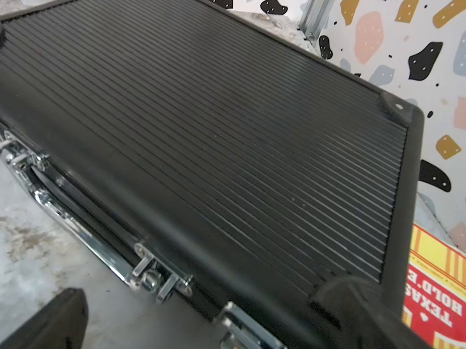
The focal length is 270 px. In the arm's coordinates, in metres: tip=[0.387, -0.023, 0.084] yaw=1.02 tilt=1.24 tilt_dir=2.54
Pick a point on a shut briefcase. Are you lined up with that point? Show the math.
Shut briefcase: pixel (189, 140)
Where the gripper would land if lowered vertically: (196, 345)
Gap right in the image ~ -0.015 m
Gap up in the image ~ 0.076 m
Image right, in the arm's axes = (cos(yaw), sin(yaw)) = (cos(1.02), sin(1.02)) = (0.523, 0.852)
Image up, in the arm's axes = (-sin(yaw), cos(yaw)) = (-0.852, 0.523)
Move = gap right * image right + gap up * image up = -0.015 * (0.523, 0.852) + 0.076 * (-0.852, 0.523) = (-0.073, 0.027) m
New position = tip + move = (0.387, -0.023) + (-0.073, 0.027) = (0.314, 0.004) m
Length of the move = sqrt((-0.073)**2 + 0.027**2) = 0.078 m
Lined up (within 0.02 m)? 0.078 >= 0.02, so no
